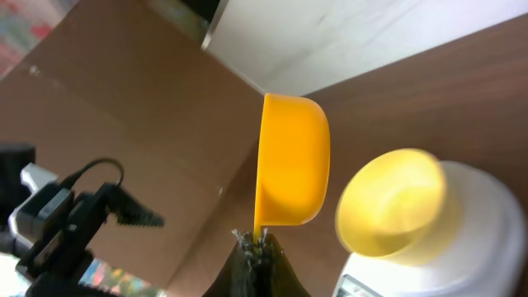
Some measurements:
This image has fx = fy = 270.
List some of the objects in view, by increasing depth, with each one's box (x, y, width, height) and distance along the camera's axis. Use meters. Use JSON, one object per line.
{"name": "yellow cup", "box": [253, 94, 77, 145], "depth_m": 0.095}
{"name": "yellow cup", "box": [336, 148, 124, 117], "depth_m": 0.296}

